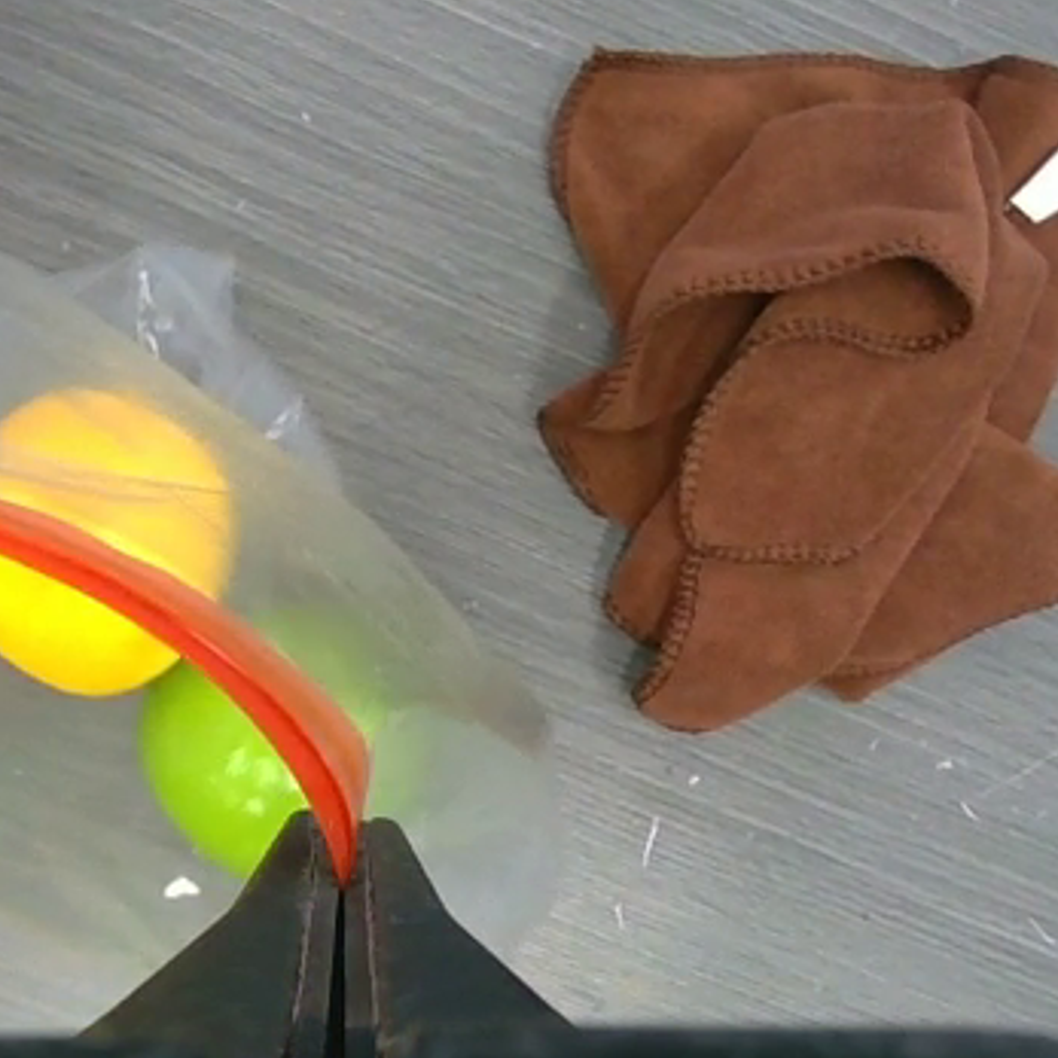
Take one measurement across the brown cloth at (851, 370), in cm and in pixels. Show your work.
True span ≈ 21.0 cm
Edge pixels: (837, 691), (866, 61)
Span in pixels = √((866 - 837)² + (691 - 61)²) = 631 px
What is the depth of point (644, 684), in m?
0.369
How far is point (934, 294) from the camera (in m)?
0.328
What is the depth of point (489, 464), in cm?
39.1
